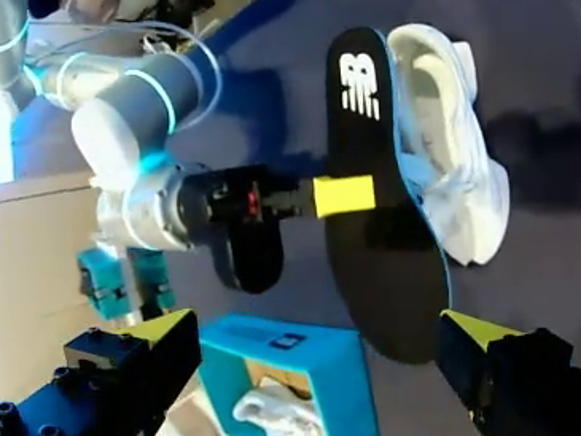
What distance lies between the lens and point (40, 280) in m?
1.746

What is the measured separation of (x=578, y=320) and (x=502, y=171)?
234mm

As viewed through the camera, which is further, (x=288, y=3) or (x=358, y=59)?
(x=288, y=3)

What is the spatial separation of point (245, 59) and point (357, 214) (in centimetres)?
50.2

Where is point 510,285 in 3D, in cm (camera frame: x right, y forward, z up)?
(28.5, 36.9, -9.6)

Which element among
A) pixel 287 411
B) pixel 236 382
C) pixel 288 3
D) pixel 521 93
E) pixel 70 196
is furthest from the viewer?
pixel 70 196

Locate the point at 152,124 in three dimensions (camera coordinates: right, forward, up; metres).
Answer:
(-0.160, 0.351, 0.102)

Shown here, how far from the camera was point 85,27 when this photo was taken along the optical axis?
4.807 feet

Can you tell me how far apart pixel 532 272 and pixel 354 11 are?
0.452 meters

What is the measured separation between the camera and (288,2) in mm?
510

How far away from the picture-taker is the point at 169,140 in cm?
85.2

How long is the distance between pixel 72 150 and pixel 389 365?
2.124m

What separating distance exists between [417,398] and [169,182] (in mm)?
517

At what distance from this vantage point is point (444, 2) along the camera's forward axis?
1.124 ft

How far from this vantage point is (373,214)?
225mm

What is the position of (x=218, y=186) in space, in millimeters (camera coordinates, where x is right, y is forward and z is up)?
(-55, 252, 23)

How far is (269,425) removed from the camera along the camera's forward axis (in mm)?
612

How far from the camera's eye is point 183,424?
2.065m

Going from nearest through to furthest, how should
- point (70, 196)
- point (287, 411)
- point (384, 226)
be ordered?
point (384, 226)
point (287, 411)
point (70, 196)

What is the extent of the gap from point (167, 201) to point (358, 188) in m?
0.193

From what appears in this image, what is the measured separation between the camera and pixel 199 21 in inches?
73.69

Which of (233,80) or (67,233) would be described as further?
(67,233)
